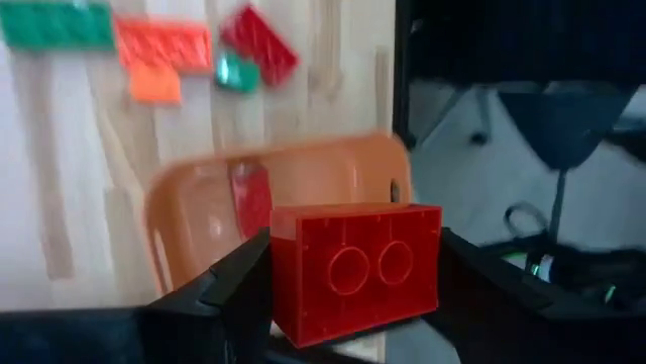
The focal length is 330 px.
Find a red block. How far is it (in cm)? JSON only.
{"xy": [355, 252], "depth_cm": 8.6}
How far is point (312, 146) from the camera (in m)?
0.308
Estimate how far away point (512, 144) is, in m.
1.587
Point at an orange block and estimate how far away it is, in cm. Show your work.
Position in the image: (155, 84)
Endpoints: (154, 102), (156, 65)
Apparent size = sqrt((156 - 154)**2 + (102 - 65)**2) = 37 px
Real size ~ 2.7 cm
Depth = focal length * real size / apparent size = 330 * 2.7 / 37 = 24.1 cm
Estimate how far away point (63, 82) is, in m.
0.238
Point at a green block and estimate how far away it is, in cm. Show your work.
Position in the image: (236, 70)
Endpoints: (216, 63), (258, 84)
Apparent size = sqrt((258 - 216)**2 + (84 - 63)**2) = 47 px
Real size ~ 3.6 cm
Depth = focal length * real size / apparent size = 330 * 3.6 / 47 = 25.3 cm
